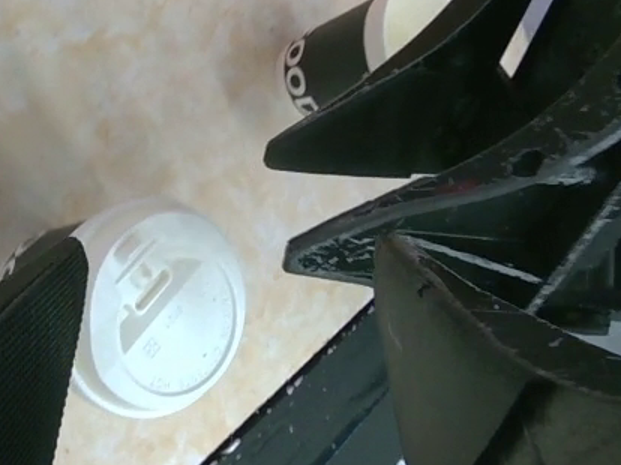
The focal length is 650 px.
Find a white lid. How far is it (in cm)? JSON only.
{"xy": [164, 320], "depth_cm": 25.7}
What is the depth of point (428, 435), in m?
0.106
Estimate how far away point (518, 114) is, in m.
0.224
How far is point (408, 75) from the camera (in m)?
0.227
